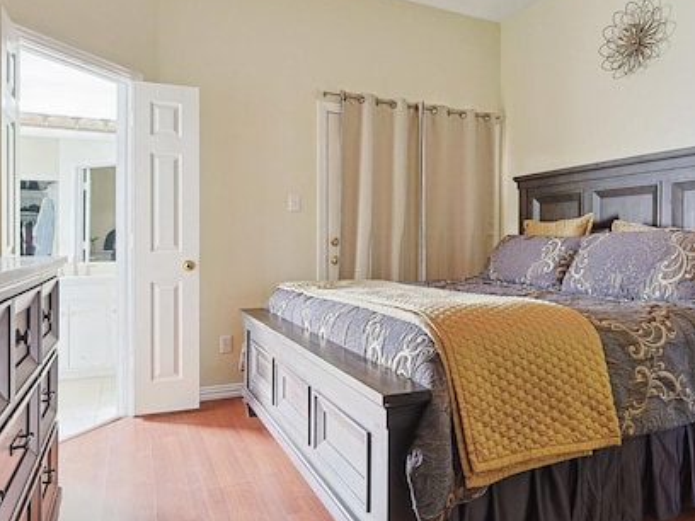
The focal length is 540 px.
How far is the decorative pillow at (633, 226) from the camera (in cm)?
307.4
